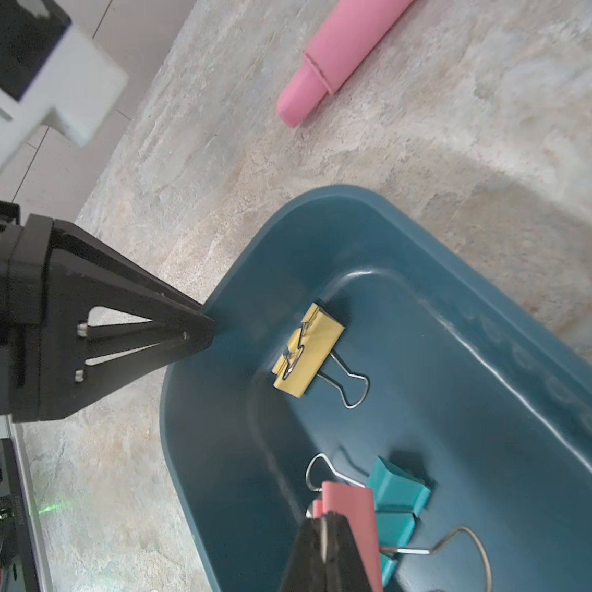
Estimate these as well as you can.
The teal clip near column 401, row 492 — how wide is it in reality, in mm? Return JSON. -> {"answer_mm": 21}
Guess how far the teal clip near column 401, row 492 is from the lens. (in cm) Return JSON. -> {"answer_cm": 17.0}
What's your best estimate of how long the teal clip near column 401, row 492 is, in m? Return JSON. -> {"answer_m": 0.030}
